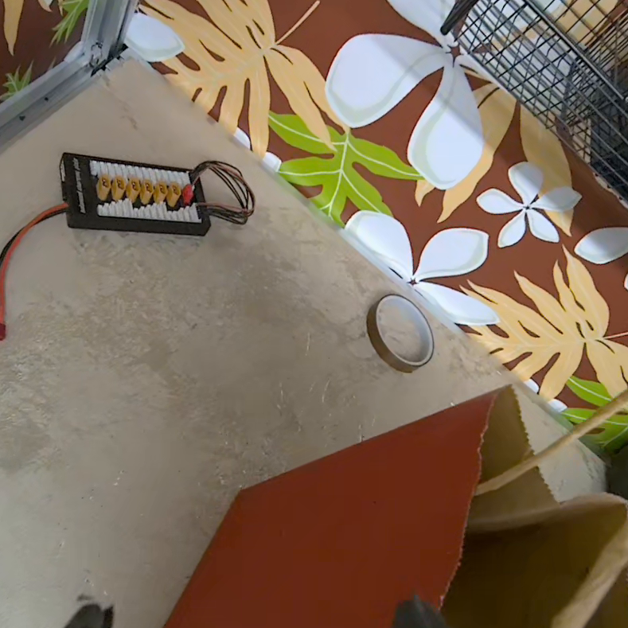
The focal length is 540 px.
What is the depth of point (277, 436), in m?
0.497
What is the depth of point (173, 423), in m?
0.454
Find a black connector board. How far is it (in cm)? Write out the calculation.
Pixel: (95, 211)
Endpoints: (62, 189), (204, 199)
Size in the image = √((204 - 62)² + (199 - 189)²) = 142 px
Physical size ≈ 13.7 cm
Depth = focal length · physical size / size in the image = 540 · 13.7 / 142 = 52.1 cm
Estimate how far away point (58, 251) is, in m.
0.468
